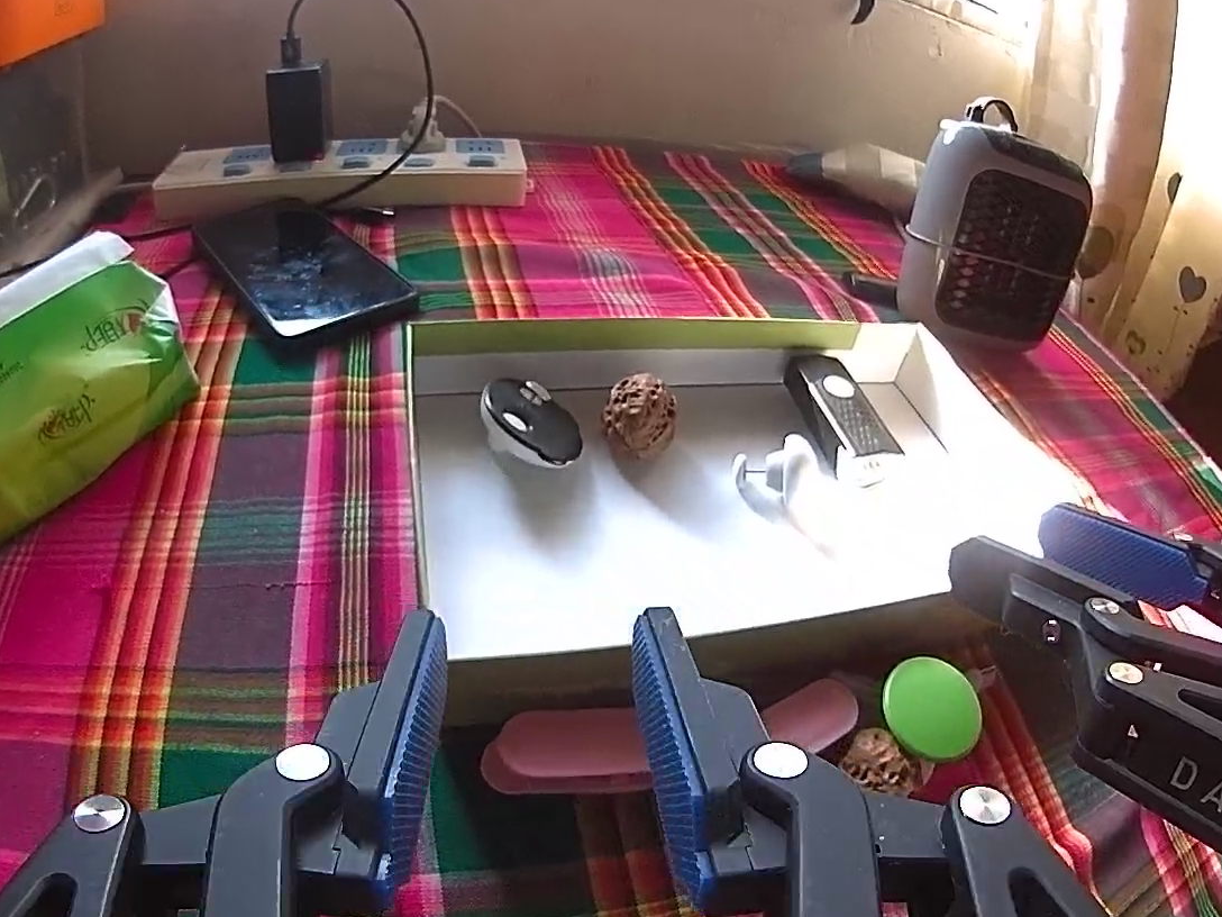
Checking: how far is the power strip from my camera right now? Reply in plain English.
Its depth is about 386 mm.
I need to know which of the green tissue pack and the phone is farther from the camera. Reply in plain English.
The phone.
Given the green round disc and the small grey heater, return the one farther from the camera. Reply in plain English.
The small grey heater, it's more distant.
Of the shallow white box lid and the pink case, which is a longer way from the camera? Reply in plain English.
The shallow white box lid sits farther back.
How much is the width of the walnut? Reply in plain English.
I'd say 26 mm.
